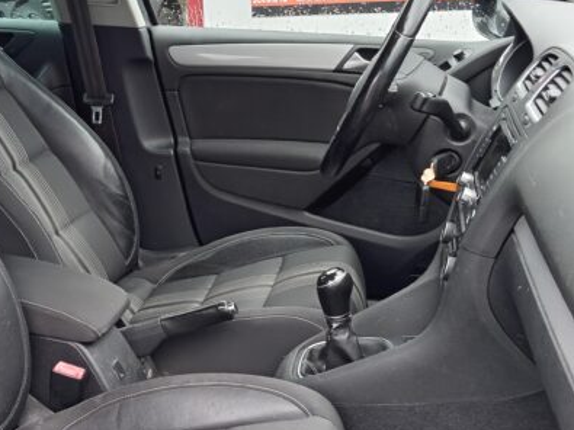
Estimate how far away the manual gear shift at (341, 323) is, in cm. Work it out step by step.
Opposite edges: (335, 267), (335, 368)
Real span ≈ 14.9 cm
Apparent span = 368 - 267 = 101 px
Focal length ≈ 840 px
Depth = focal length * real span / apparent span = 840 * 14.9 / 101 = 123.9 cm
